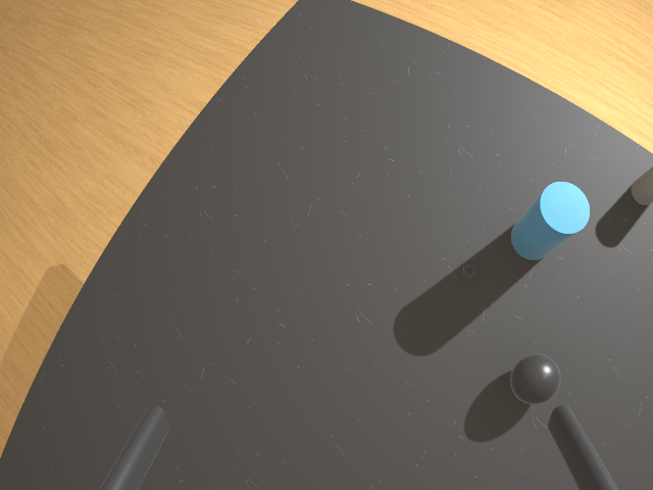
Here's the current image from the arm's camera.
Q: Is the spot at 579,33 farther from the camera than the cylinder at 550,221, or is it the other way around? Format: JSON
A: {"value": "spot at 579,33"}
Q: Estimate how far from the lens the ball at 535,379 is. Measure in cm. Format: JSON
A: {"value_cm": 27.7}
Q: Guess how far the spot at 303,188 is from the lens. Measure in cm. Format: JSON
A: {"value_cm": 38.4}
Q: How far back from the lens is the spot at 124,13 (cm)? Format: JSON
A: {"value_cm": 159.4}
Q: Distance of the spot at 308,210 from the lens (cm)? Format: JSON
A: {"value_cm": 37.7}
